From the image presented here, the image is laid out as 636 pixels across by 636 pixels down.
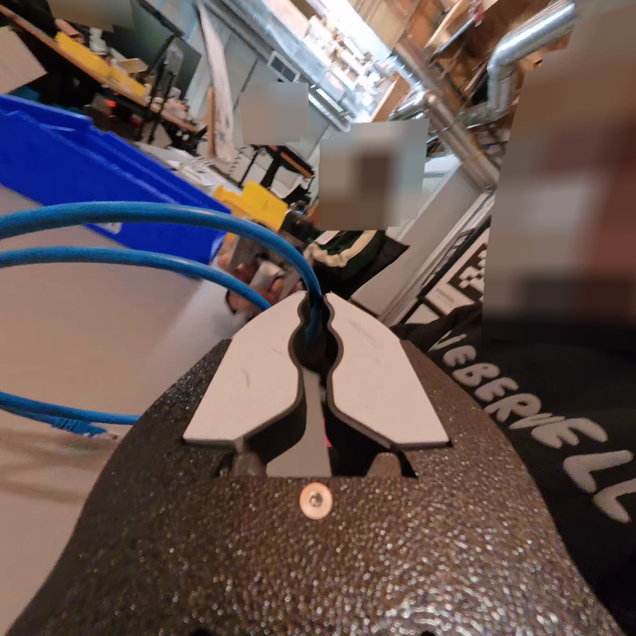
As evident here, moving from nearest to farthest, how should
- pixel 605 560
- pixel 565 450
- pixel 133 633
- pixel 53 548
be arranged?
pixel 133 633
pixel 53 548
pixel 605 560
pixel 565 450

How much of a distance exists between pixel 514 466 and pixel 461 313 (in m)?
0.480

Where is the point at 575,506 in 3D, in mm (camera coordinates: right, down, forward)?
(225, 164, 232)

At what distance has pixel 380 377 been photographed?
0.261 ft

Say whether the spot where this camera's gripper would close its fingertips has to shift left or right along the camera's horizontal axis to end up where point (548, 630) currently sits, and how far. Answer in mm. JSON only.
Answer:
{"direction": "right", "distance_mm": 32}

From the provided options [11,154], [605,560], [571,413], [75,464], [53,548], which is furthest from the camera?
[11,154]

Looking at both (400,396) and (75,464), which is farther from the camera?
(75,464)

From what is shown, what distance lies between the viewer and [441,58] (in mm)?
3233

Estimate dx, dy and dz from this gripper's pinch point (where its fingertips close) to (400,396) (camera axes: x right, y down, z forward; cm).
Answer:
(2.3, 3.2, -6.9)

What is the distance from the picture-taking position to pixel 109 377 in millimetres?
237

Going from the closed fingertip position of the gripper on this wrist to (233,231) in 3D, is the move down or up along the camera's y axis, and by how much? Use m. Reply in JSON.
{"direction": "up", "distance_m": 0.023}

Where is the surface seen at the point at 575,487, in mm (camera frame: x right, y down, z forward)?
(229, 151, 237)

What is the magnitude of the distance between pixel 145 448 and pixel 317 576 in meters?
0.046

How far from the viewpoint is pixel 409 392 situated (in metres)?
0.075

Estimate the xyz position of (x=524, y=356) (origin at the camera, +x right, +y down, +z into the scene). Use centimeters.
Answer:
(27.0, 5.0, 34.9)

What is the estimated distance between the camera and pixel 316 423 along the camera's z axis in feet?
1.159

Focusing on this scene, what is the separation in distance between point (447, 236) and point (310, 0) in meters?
4.024

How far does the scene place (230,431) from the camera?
65 millimetres

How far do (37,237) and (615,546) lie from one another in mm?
645

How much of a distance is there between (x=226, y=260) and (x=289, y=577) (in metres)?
0.316

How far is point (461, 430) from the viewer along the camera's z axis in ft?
0.214

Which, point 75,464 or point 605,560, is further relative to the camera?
point 605,560

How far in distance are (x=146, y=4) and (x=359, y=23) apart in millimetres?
4821

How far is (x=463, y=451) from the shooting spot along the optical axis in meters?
0.061

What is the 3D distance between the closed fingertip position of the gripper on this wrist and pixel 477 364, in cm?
34.4

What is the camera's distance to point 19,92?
7.464 feet

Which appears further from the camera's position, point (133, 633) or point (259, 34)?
point (259, 34)
